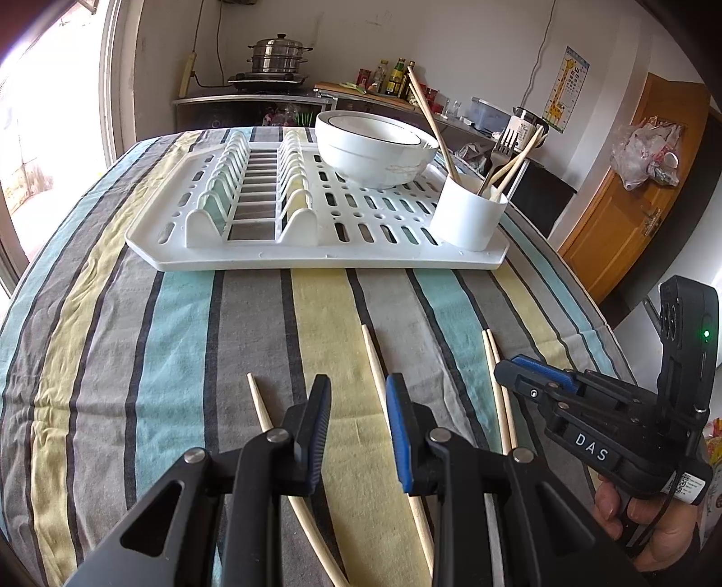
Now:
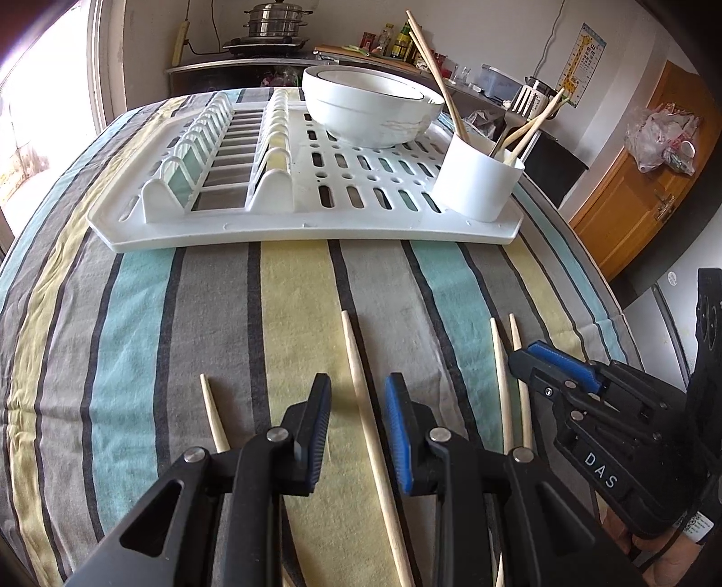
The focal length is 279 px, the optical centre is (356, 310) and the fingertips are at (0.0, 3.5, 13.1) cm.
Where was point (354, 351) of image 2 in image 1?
[374, 355]
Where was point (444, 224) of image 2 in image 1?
[440, 254]
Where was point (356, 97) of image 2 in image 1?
[364, 145]
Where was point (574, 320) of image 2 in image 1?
[558, 331]
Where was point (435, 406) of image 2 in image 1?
[440, 399]
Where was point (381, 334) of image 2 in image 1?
[394, 343]
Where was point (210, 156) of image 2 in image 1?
[236, 192]
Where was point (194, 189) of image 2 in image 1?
[227, 221]
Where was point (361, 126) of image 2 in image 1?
[368, 170]
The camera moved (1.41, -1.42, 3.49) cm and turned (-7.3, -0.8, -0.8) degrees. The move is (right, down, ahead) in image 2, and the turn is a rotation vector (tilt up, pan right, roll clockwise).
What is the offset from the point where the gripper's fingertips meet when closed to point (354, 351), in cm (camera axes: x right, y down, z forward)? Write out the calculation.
Match in image 1: (374, 355)
Lens distortion: small
Without the rotation = (374, 355) rotated by (7.3, 0.8, 0.8) degrees = (377, 319)
Parallax in y = 319 − 351 = -32 px
Pixels from centre = 319 − 310 = 9 px
Depth = (focal length × move down − pixels from centre × move ahead) / parallax = (279 × (-1.42) − 9 × 3.49) / (-32) = (-396.18 − 31.41) / (-32) = -427.59 / (-32) = 13.4 cm
Right of the camera = (x − centre x) × depth / focal length = (354 − 356) × 13.4 / 279 = -0.1 cm
Down from the camera = (y − centre y) × depth / focal length = (351 − 310) × 13.4 / 279 = 2.0 cm
From the fingertips = (right, down, depth) − fingertips = (-0.1, 2.0, 13.4) − (0.0, 3.5, 13.1) = (-0.1, -1.5, 0.3) cm
Between the fingers? maybe
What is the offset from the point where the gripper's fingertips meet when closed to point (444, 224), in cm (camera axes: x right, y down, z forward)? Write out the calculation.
Match in image 1: (440, 254)
Lens distortion: small
Without the rotation = (440, 254) rotated by (7.3, 0.8, 0.8) degrees = (448, 217)
Parallax in y = 217 − 224 = -7 px, too small to triangulate
Depth ≈ 19.9 cm
Right of the camera ≈ 6.7 cm
Down from the camera ≈ -6.6 cm
From the fingertips = (right, down, depth) − fingertips = (6.7, -6.6, 19.9) − (0.0, 3.5, 13.1) = (6.7, -10.1, 6.8) cm
Between the fingers? no
